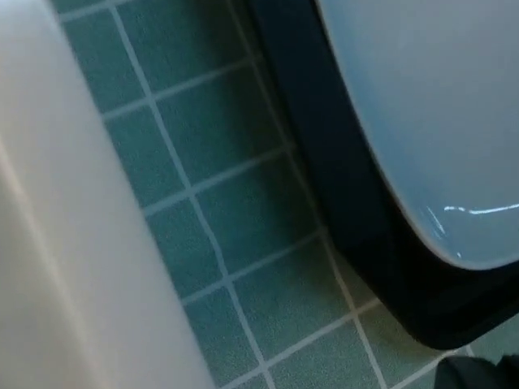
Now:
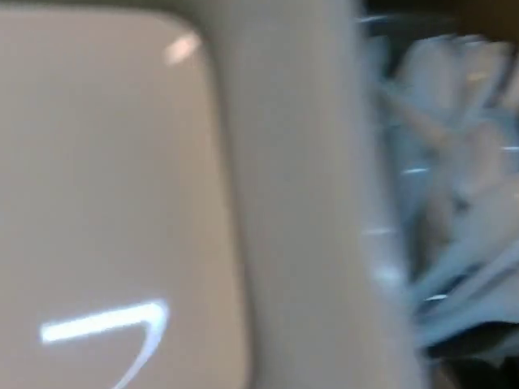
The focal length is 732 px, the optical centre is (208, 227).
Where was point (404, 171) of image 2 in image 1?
out of view
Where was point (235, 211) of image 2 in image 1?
out of view
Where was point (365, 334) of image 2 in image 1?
out of view
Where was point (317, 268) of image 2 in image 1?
out of view
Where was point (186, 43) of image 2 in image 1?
out of view
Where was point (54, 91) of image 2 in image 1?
out of view
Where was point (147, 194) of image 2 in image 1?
out of view
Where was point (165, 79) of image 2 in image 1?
out of view
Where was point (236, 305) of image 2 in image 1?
out of view
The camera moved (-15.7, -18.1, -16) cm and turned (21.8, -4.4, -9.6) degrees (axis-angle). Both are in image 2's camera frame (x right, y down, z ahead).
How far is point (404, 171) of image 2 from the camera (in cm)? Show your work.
Same point in image 1: out of view, so can't triangulate
Depth by eye ≈ 45.4 cm
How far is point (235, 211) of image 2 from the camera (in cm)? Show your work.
Same point in image 1: out of view, so can't triangulate
Depth by eye ≈ 40.5 cm
